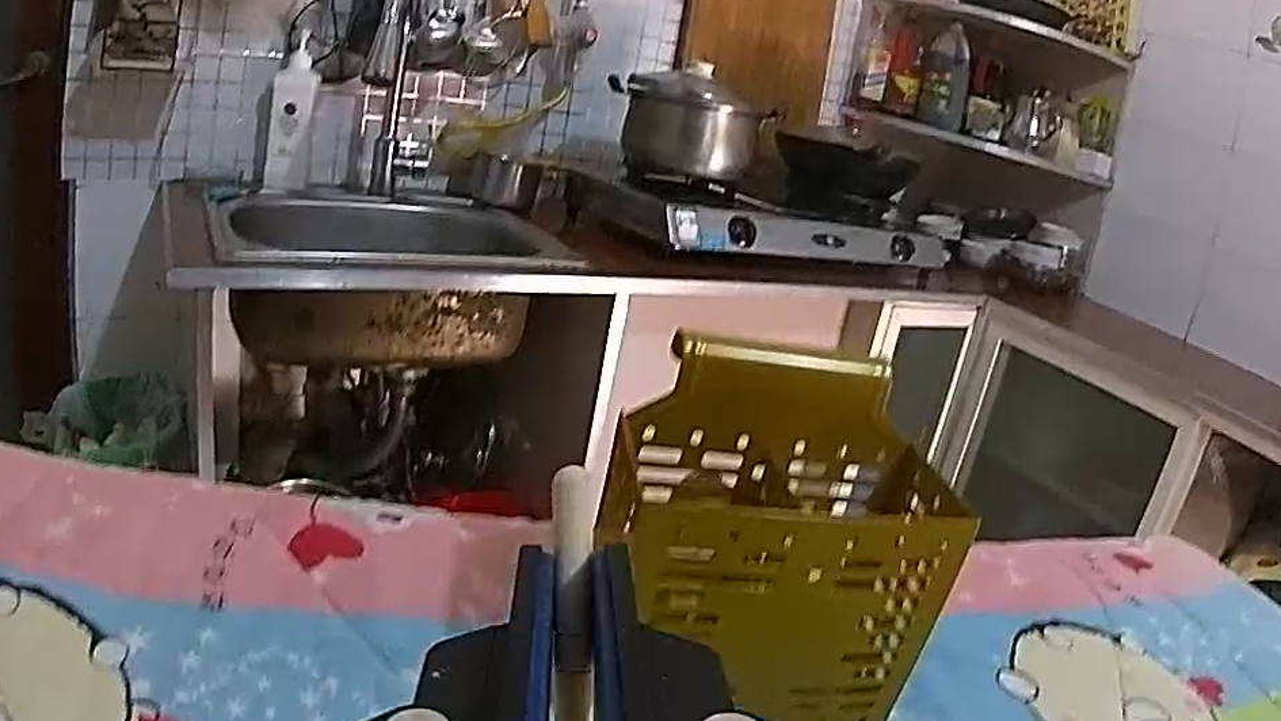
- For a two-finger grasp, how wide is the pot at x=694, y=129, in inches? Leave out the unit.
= 9.8
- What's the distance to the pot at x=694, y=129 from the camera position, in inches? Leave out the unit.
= 54.1
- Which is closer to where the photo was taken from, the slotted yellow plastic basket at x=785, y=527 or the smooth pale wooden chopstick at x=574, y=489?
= smooth pale wooden chopstick
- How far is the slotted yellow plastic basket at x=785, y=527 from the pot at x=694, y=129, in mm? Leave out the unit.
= 1164
